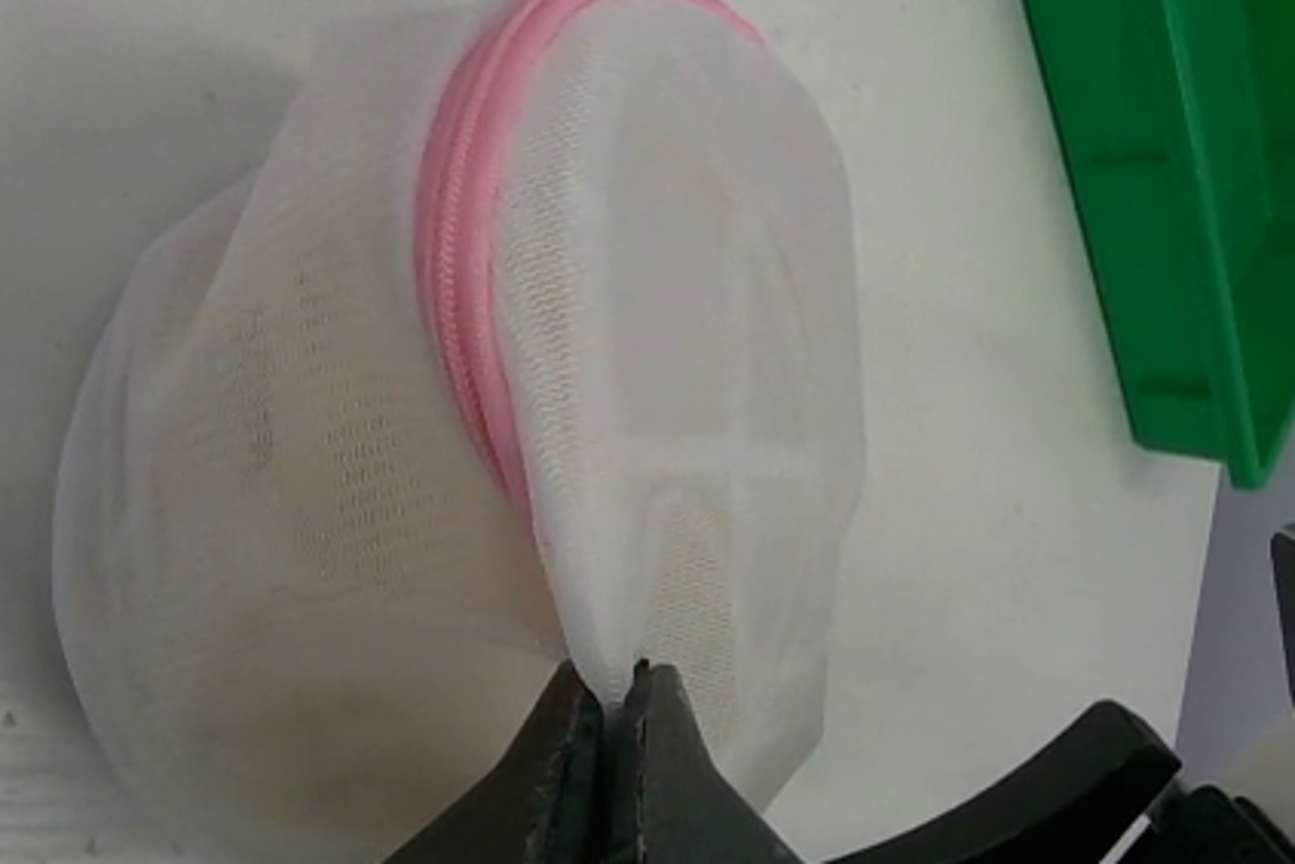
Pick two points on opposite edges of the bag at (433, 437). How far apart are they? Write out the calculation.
Actual size ≈ 14.4 cm
Endpoints: (57, 522), (854, 343)
Size in pixels = √((854 − 57)² + (522 − 343)²) = 817 px
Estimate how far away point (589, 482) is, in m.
0.14
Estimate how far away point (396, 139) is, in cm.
14.9
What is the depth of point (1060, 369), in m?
0.53
